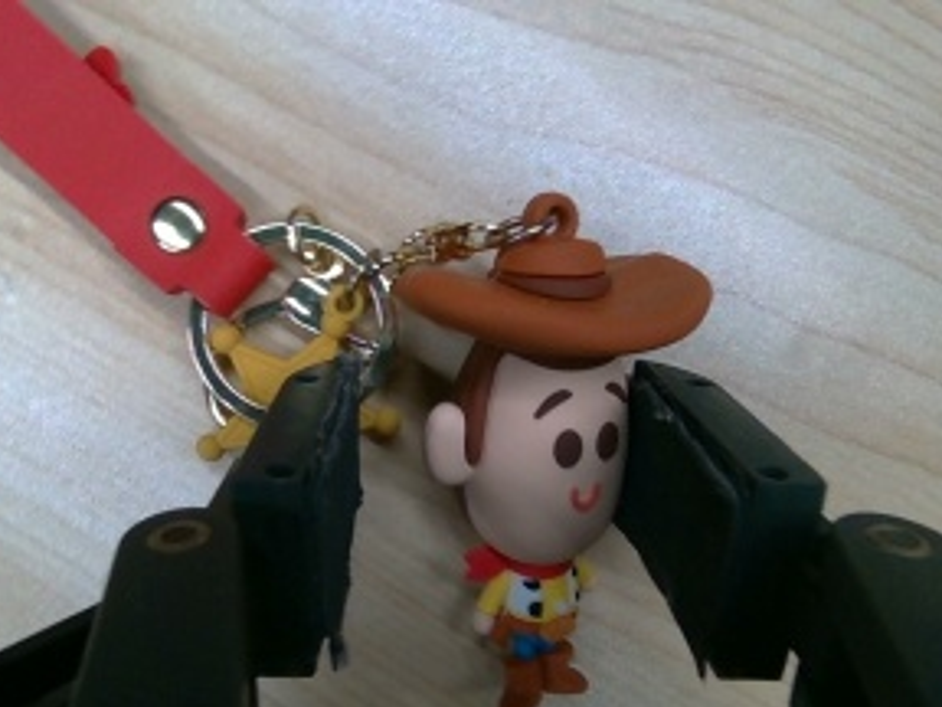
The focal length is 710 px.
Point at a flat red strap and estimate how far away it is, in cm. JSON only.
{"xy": [50, 112], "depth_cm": 9.9}
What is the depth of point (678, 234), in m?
0.116
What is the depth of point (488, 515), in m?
0.091
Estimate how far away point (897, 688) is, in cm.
5.3
